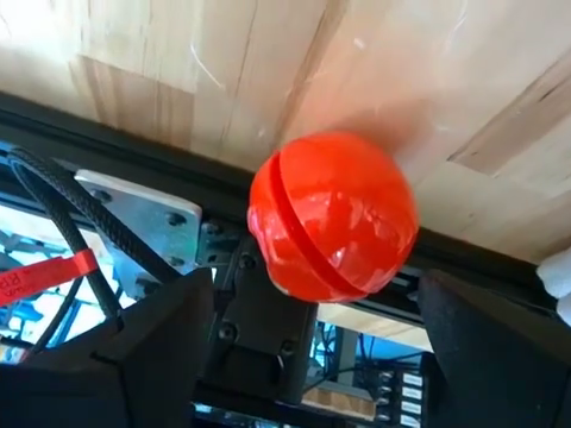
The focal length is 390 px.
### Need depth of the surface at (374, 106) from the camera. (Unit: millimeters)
122 millimeters

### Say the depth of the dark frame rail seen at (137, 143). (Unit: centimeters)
15.6 centimeters

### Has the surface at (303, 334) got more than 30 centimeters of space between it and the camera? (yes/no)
No

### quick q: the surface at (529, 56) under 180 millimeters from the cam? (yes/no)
Yes

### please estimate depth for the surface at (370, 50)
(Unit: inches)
4.2 inches

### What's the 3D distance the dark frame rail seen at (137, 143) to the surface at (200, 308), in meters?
0.091 meters

